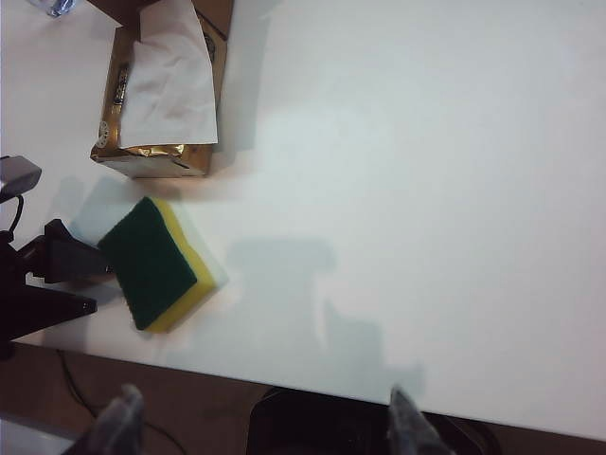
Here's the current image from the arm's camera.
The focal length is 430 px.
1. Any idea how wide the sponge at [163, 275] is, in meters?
around 0.071 m
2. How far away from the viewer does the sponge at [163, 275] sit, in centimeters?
around 37.2 cm
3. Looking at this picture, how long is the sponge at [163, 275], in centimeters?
around 10.7 cm
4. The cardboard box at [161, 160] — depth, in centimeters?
around 37.7 cm
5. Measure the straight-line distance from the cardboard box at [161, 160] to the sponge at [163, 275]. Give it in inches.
around 3.9 in
